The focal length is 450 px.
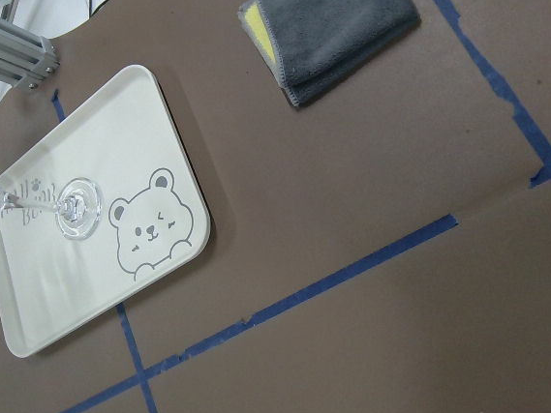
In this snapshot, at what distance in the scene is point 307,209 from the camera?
0.373 meters

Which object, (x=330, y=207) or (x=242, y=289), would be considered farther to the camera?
(x=242, y=289)

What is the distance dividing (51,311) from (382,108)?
0.413 metres

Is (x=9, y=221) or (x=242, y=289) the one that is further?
(x=9, y=221)

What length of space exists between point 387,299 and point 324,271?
0.177 ft

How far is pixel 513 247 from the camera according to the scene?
0.300 metres

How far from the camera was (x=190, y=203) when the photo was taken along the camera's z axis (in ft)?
1.398

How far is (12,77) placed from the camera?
0.526 meters

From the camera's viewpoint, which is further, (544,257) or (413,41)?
(413,41)

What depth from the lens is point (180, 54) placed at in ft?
1.498

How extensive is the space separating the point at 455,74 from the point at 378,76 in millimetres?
58

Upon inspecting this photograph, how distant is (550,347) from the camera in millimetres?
284

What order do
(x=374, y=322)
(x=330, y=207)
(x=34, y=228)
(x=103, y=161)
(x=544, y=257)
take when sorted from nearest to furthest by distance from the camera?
(x=544, y=257), (x=374, y=322), (x=330, y=207), (x=103, y=161), (x=34, y=228)

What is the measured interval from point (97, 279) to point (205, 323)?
0.144 meters

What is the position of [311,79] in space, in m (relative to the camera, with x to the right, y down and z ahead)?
(0.030, -0.105, 0.372)

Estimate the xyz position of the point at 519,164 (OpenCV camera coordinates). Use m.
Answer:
(0.166, -0.028, 0.304)

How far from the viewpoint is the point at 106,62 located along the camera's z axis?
19.91 inches

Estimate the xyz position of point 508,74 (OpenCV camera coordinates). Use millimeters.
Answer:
(164, -93, 313)

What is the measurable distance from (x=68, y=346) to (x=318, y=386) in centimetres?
28.9

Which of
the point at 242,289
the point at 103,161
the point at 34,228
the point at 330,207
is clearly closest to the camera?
the point at 330,207

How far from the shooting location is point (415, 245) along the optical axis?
329mm

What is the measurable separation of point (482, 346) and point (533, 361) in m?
0.030

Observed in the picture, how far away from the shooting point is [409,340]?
324 millimetres
